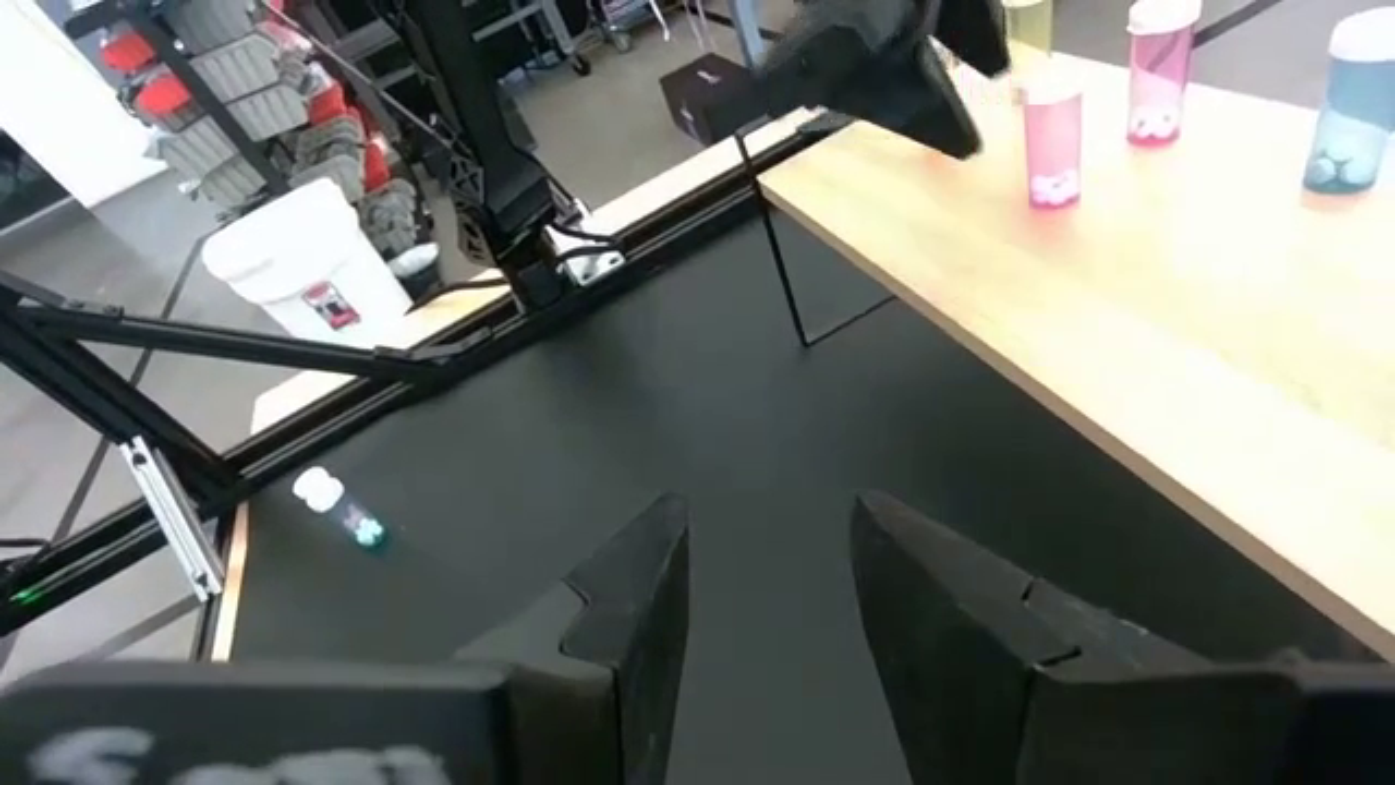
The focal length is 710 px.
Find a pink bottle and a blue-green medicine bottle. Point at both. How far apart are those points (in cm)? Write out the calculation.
Pink bottle: at (1156, 33), depth ≈ 30.4 cm
Blue-green medicine bottle: at (317, 489), depth ≈ 52.3 cm
Offset in the image plane ≈ 53.6 cm
Depth offset = 52.3 - 30.4 = 21.9 cm
Total distance = sqrt(offset in the image plane^2 + depth offset^2) = sqrt(53.6^2 + 21.9^2) = 57.9 cm
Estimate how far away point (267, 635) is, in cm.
52.3
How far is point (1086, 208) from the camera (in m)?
0.32
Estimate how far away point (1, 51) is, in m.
3.92
